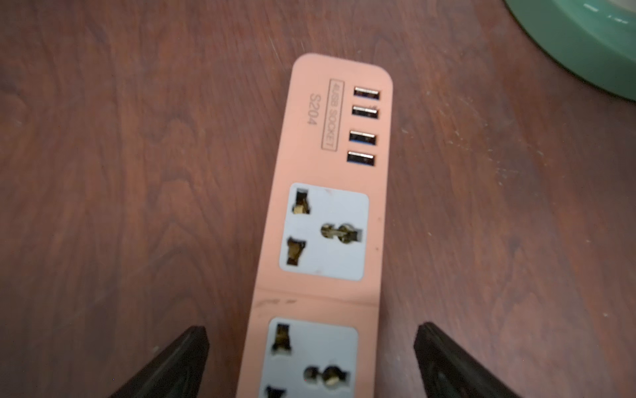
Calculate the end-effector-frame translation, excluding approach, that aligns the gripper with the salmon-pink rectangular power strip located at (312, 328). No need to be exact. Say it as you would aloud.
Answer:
left zero centimetres, then up one centimetre
